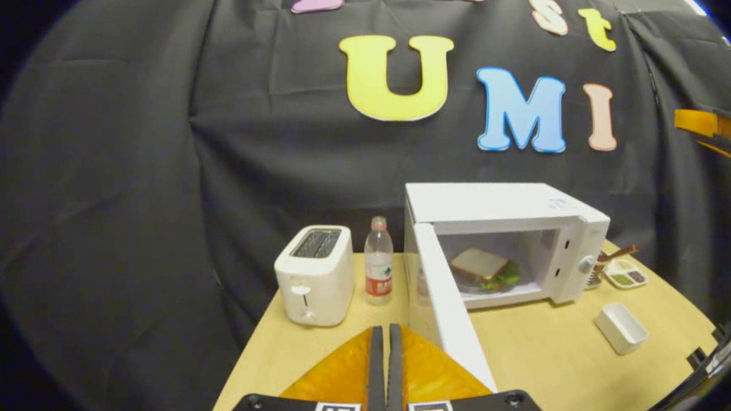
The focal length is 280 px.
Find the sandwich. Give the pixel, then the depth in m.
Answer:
(480, 266), 0.638 m

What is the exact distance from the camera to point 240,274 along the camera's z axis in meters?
0.93

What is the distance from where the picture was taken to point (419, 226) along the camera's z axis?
476 mm

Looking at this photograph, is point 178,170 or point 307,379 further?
point 178,170

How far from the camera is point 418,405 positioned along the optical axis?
61 millimetres

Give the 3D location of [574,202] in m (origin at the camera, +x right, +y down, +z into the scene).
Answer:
(0.507, -0.008, 0.515)

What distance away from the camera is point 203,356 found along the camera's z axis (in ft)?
2.27

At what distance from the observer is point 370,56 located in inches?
28.31

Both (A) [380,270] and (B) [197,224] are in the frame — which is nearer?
(A) [380,270]

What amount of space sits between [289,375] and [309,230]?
0.39 metres

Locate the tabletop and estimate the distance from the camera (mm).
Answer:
(563, 371), 318 mm

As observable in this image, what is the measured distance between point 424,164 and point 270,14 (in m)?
0.82

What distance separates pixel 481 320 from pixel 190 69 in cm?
119.9

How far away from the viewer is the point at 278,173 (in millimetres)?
795

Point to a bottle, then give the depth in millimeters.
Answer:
(377,262), 590 millimeters

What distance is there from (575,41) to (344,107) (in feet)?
3.30

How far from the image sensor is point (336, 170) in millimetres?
801

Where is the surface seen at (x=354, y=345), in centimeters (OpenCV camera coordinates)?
(-0.7, 7.8, 11.6)

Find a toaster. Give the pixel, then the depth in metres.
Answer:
(314, 276), 0.478 metres

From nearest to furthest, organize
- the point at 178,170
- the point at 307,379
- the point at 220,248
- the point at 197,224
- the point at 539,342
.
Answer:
1. the point at 307,379
2. the point at 539,342
3. the point at 178,170
4. the point at 197,224
5. the point at 220,248

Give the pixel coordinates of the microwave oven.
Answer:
[512,236]

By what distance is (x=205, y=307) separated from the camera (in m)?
0.76
